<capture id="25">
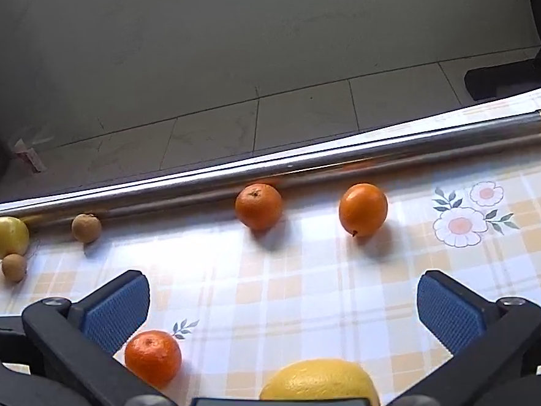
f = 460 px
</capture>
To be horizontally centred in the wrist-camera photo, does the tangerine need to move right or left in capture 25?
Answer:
left
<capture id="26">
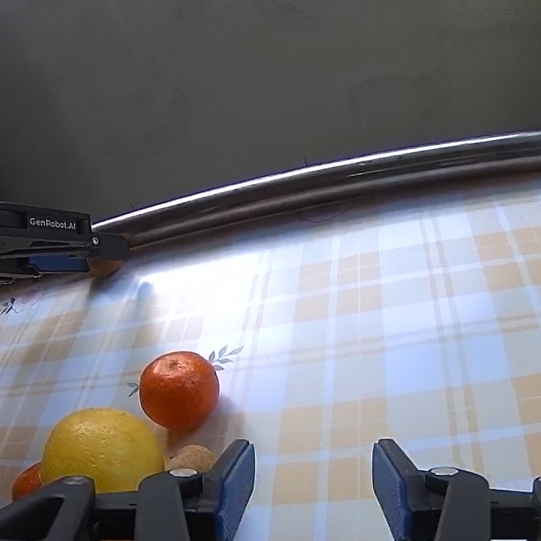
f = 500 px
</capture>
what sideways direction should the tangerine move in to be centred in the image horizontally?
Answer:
right
